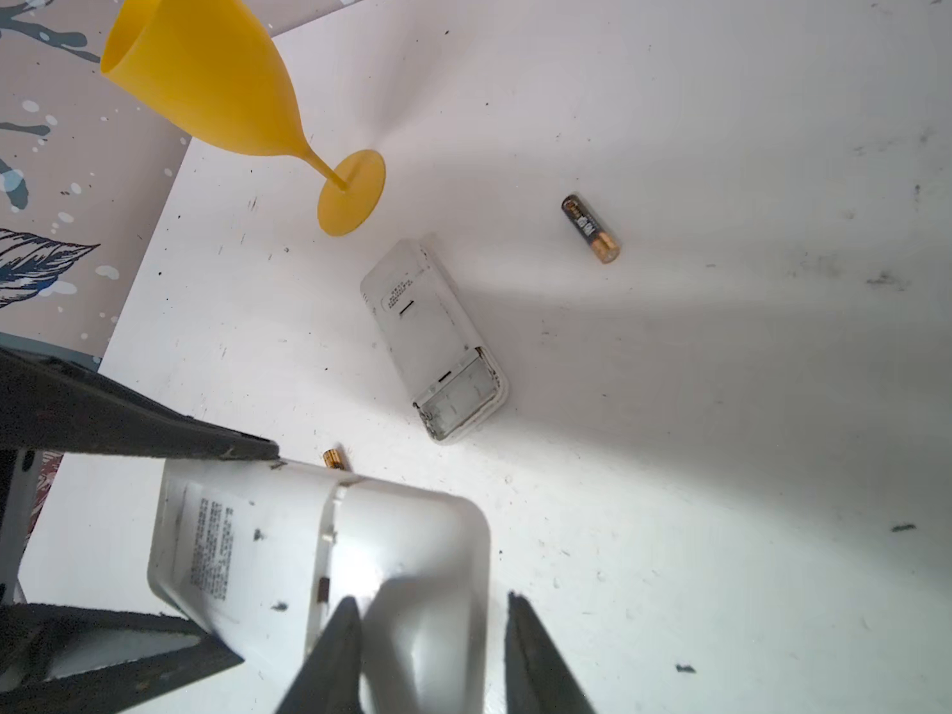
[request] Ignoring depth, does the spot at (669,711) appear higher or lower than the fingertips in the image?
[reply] lower
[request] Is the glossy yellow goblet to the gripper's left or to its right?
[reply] left
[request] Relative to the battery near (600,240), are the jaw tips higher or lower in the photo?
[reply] lower
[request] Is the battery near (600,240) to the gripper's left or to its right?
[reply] right
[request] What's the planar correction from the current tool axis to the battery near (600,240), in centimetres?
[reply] right: 8.8 cm, up: 4.4 cm
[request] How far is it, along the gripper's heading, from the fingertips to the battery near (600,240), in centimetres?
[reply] about 16.5 cm
